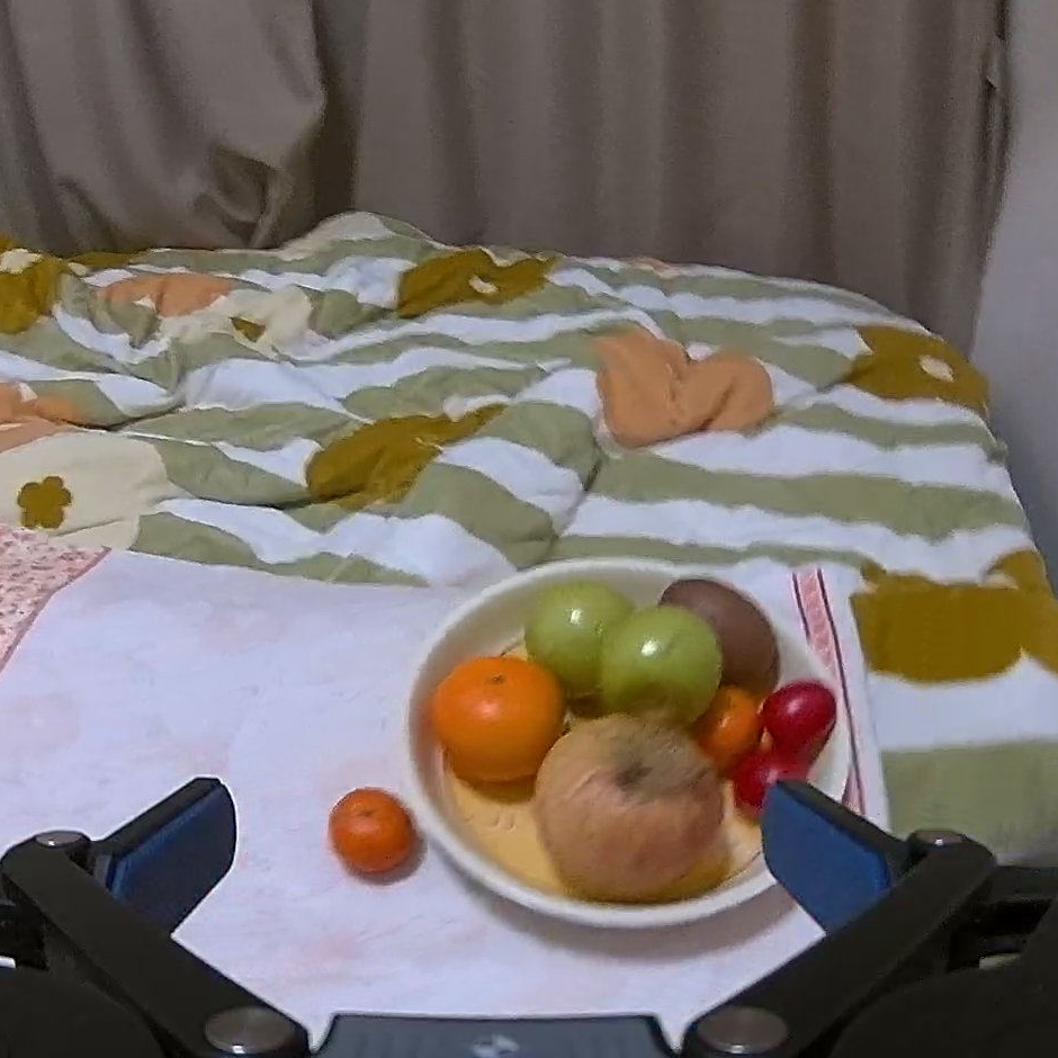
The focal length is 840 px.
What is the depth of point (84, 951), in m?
0.07
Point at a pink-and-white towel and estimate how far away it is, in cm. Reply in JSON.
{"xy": [213, 672], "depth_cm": 42.9}
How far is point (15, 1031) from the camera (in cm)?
5.0
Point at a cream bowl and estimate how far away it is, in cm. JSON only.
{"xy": [441, 672], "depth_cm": 39.4}
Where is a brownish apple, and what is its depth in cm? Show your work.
Location: (627, 809)
Opposite edges: (532, 819), (724, 801)
Apparent size = sqrt((724 - 532)^2 + (819 - 801)^2) = 193 px
Real size: about 7.2 cm
Distance = focal length * real size / apparent size = 840 * 7.2 / 193 = 31.3 cm
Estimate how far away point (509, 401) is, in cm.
94.0
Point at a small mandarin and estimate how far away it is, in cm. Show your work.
Location: (371, 831)
Opposite edges: (351, 791), (391, 873)
Apparent size = sqrt((391 - 351)^2 + (873 - 791)^2) = 91 px
Real size: about 3.8 cm
Distance = focal length * real size / apparent size = 840 * 3.8 / 91 = 35.1 cm
